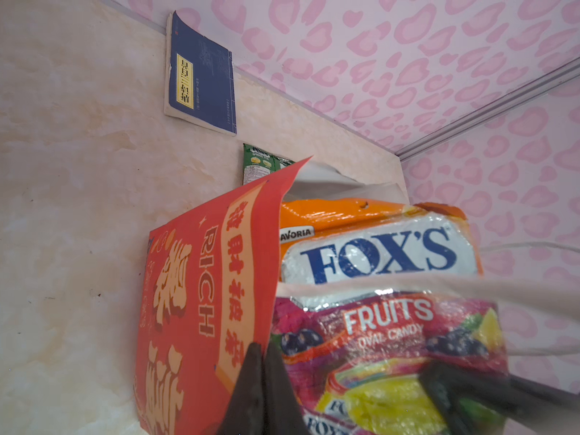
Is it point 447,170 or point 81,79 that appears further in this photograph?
point 447,170

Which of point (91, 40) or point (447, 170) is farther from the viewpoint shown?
point (447, 170)

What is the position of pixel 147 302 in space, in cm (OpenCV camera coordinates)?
(-13.9, 7.7, 22.2)

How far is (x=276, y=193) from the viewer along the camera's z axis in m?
0.108

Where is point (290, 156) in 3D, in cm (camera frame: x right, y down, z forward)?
(-0.2, -12.6, 54.0)

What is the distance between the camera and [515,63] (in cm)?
63.9

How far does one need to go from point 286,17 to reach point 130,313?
53.1 cm

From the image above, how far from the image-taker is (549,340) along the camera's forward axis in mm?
647

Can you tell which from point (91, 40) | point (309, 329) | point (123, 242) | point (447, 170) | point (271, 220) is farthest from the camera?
point (447, 170)

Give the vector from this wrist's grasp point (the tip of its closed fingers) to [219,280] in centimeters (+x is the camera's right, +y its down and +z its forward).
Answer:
(-2.5, -2.0, 2.9)

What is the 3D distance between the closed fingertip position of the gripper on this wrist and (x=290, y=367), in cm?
4.1

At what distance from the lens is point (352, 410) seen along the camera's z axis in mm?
131

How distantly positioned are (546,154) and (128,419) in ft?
3.251

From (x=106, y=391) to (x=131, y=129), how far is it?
0.312 meters

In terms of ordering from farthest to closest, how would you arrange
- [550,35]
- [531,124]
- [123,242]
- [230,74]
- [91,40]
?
[531,124], [550,35], [230,74], [91,40], [123,242]

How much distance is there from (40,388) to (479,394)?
1.159ft

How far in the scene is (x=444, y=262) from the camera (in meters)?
0.131

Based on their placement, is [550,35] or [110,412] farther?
[550,35]

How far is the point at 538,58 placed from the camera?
63.6 centimetres

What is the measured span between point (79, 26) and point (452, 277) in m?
0.517

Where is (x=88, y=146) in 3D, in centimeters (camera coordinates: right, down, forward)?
(-26.4, -8.7, 28.9)

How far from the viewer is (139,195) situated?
12.41 inches

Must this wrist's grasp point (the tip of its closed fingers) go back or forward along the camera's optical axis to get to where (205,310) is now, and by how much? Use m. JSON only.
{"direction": "forward", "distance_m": 0.035}

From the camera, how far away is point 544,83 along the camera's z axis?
2.243 feet

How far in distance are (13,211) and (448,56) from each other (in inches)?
32.14

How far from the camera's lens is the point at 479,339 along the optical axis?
0.126 meters

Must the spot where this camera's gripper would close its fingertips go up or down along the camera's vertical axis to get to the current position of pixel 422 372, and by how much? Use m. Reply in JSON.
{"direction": "down", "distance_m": 0.022}
